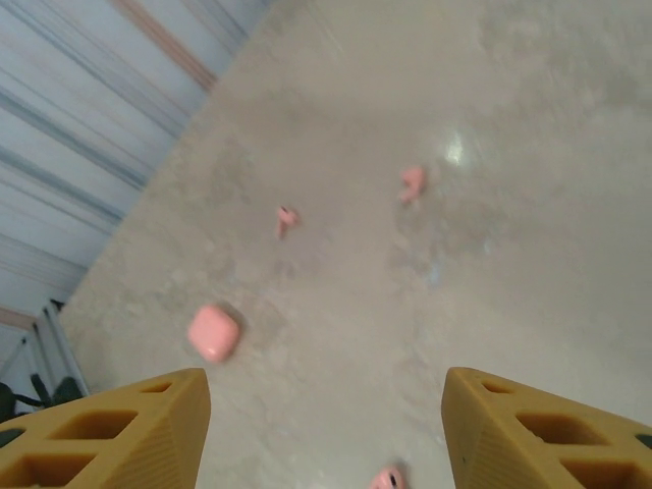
**Question:** Measure how far the pink earbud at (413,177) is from the gripper's fingertips.
**Answer:** 10.5 inches.

